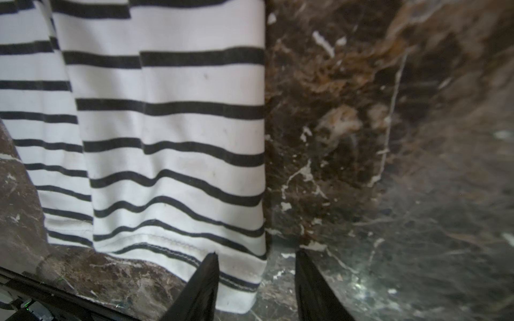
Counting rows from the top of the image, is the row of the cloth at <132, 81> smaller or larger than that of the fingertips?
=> Smaller.
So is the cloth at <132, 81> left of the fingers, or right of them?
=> Left.
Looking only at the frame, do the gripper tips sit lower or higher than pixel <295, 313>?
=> Higher.
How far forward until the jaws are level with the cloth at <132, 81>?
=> About 0.027 m.
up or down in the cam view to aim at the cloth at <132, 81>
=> Up.
